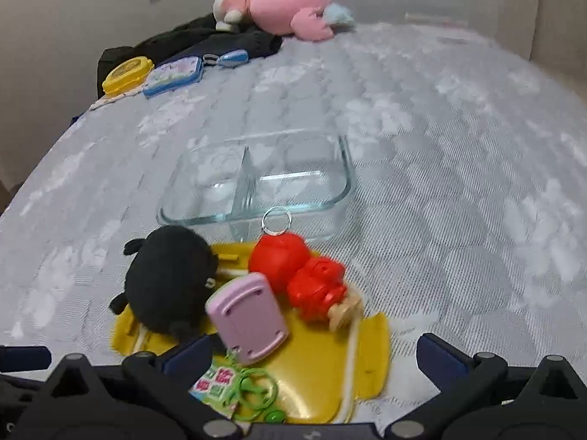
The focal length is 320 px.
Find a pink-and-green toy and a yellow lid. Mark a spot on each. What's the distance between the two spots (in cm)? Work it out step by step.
Pink-and-green toy: at (249, 314), depth ≈ 20.8 cm
Yellow lid: at (326, 379), depth ≈ 22.0 cm
Offset across the image ≈ 7.2 cm
Depth offset = 22.0 - 20.8 = 1.2 cm
Total distance = √(offset across the image² + depth offset²) = √(7.2² + 1.2²) = 7.3 cm
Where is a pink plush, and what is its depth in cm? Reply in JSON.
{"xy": [283, 4], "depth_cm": 72.6}
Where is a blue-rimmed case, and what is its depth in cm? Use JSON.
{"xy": [173, 74], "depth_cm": 61.8}
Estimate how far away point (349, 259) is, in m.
0.290
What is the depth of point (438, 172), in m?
0.360
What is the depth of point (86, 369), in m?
0.068
